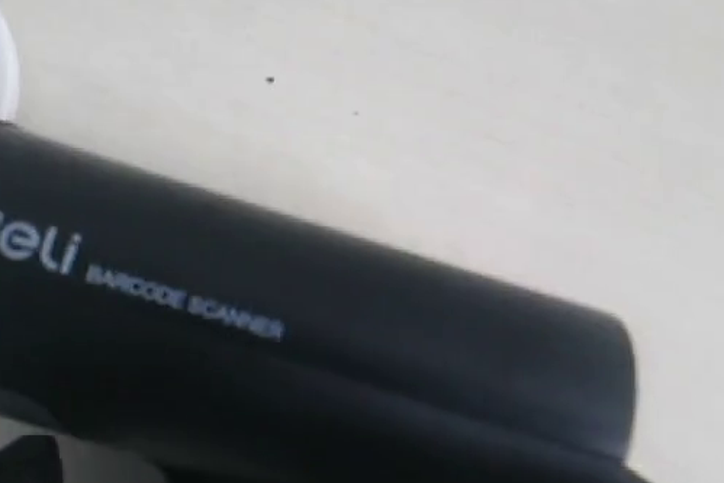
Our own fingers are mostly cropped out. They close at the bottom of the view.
### What's the left/right, up/down, in/out move that gets the jaws onto the barcode scanner near 356,406?
(A) right by 7 millimeters; up by 30 millimeters; back by 29 millimeters
(B) right by 7 millimeters; down by 30 millimeters; back by 29 millimeters
A

